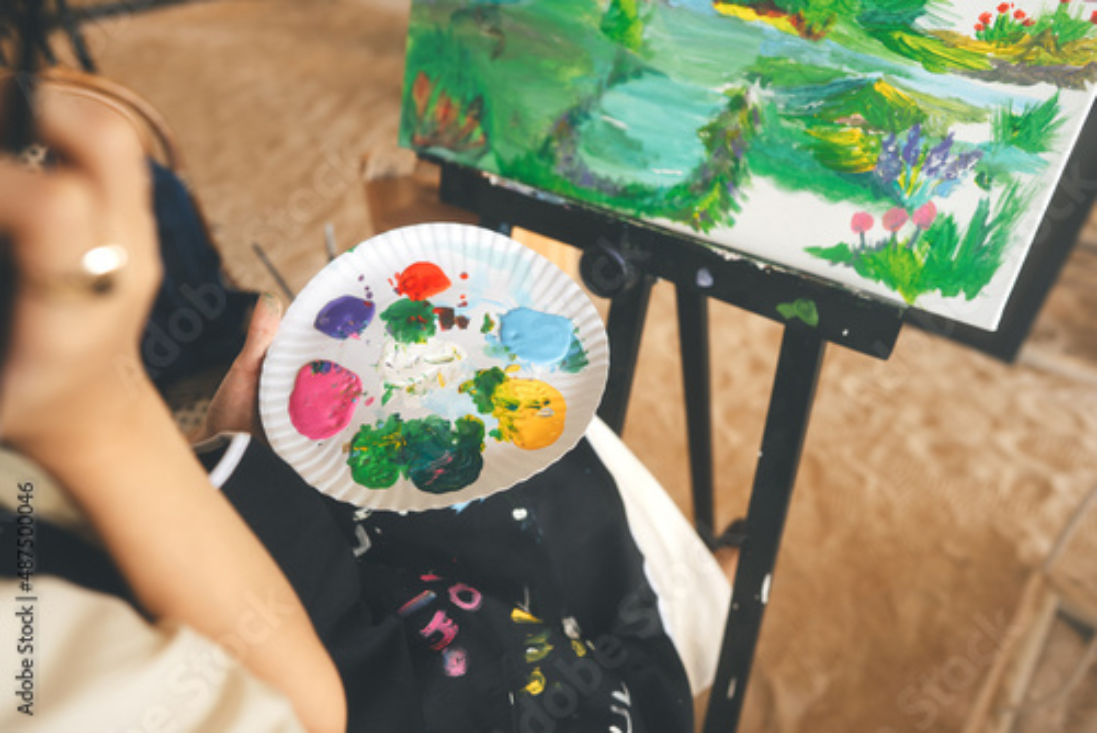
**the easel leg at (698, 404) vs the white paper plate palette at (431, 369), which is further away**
The farther one is the easel leg.

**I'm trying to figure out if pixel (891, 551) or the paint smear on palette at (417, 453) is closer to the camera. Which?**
The paint smear on palette at (417, 453), I think.

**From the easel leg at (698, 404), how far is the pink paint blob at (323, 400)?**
It comes to 27.3 centimeters.

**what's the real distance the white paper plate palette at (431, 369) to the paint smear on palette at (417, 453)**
About 4.4 centimeters apart.

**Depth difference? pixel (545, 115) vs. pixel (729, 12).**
Pixel (545, 115) sits 7.4 centimeters further back.

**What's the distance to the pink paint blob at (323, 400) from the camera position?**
Depth: 40.2 centimeters.

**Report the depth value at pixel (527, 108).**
Approximately 48.4 centimeters.

